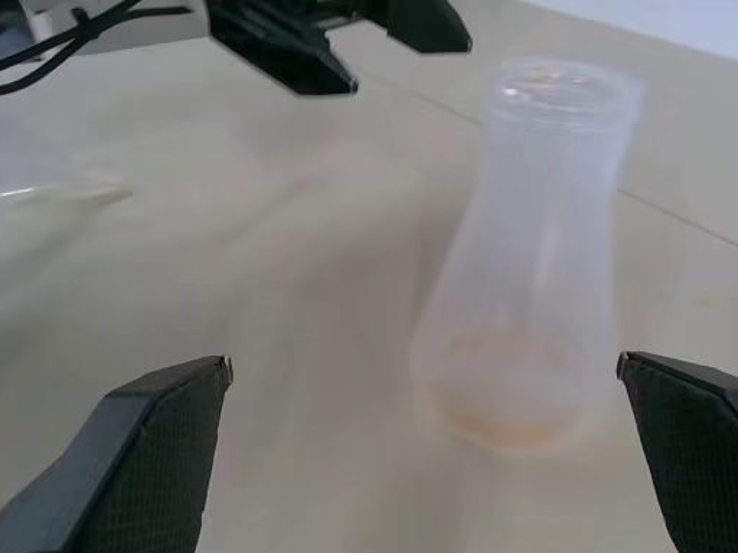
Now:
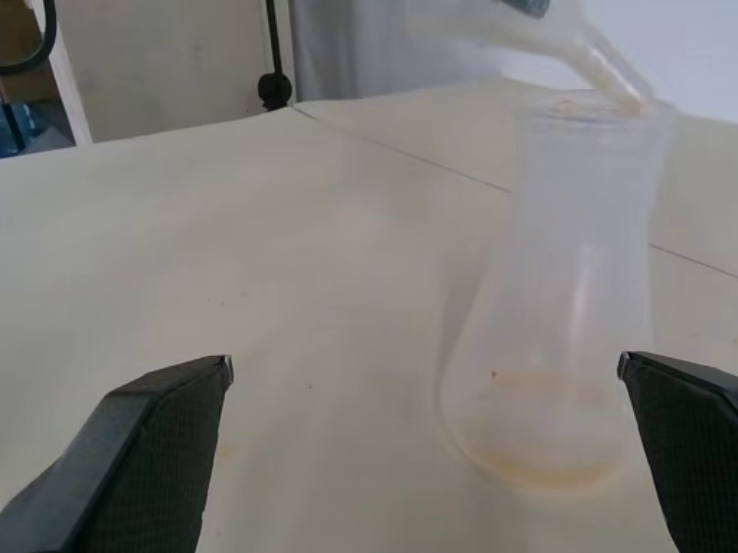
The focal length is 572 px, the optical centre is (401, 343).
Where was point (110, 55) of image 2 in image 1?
out of view
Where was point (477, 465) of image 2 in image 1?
[448, 424]
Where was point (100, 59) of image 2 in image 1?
out of view
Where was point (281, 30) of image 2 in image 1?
out of view
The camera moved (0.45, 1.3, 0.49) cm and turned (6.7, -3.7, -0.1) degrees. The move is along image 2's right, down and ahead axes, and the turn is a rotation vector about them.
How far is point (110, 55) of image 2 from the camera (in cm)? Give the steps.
Match in image 1: out of view, so can't triangulate
Estimated depth ≈ 88.1 cm
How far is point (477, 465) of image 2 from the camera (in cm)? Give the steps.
Match in image 1: (448, 424)
Lens distortion: small
With the camera's turn undone = (448, 424) rotated by (-6.7, 3.7, 0.1) degrees = (487, 495)
Shift in y = 495 − 465 = 30 px
Pixels from centre = 495 − 343 = 152 px
Depth = (focal length × move down − pixels from centre × move ahead) ÷ shift = (572 × 1.3 − 152 × 0.49) ÷ 30 = (743.6 − 74.48) ÷ 30 = 669.12 ÷ 30 = 22.3 cm
